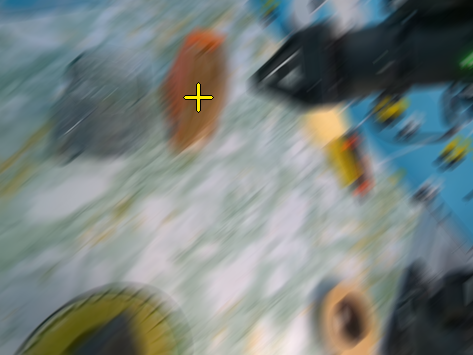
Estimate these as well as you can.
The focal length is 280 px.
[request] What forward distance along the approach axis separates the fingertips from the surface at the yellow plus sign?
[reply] 0.324 metres more.
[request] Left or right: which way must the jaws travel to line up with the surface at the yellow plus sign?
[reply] Confirmed: left.
